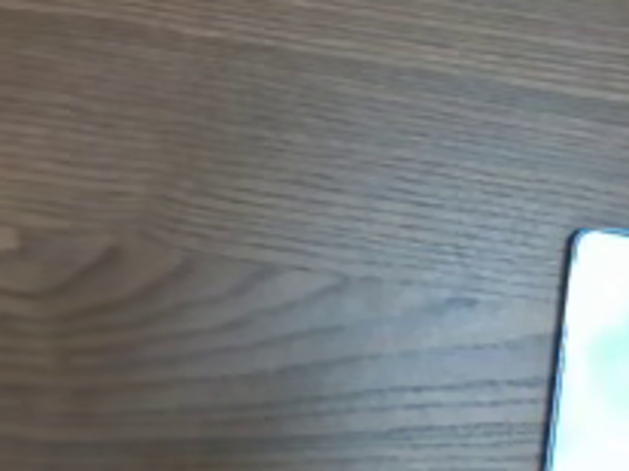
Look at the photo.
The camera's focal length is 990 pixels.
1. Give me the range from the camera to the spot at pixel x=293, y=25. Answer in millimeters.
419 millimeters
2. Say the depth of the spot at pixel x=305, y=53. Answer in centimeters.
41.8 centimeters
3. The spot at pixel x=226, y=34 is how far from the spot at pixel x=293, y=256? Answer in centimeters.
9.5 centimeters
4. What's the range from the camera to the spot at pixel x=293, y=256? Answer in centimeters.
40.7 centimeters
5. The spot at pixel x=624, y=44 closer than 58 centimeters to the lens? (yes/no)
yes
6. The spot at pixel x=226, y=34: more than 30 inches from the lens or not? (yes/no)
no
